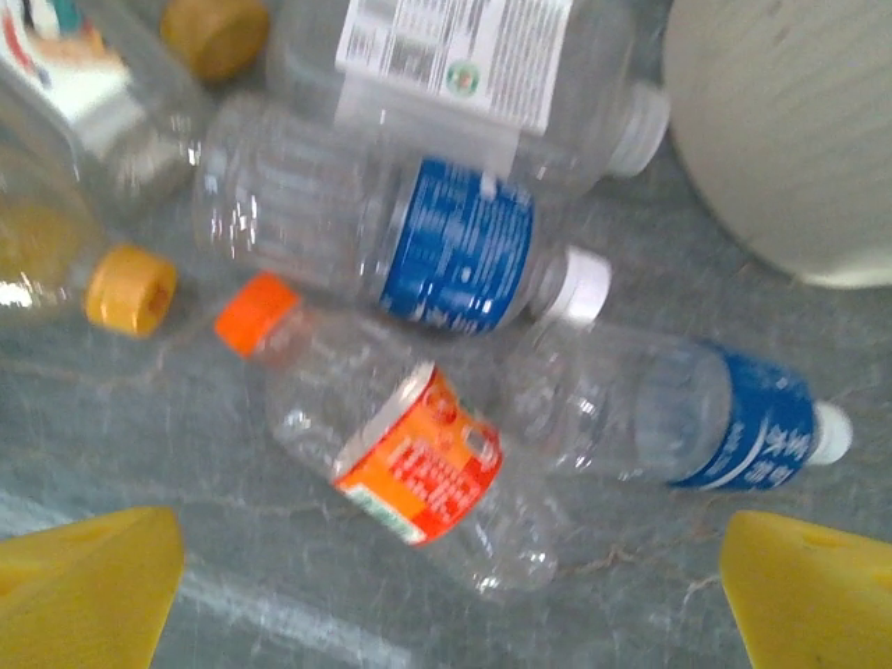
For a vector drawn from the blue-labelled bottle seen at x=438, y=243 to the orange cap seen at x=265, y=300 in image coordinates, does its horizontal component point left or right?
left

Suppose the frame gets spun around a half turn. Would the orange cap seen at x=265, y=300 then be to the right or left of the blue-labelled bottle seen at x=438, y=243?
right

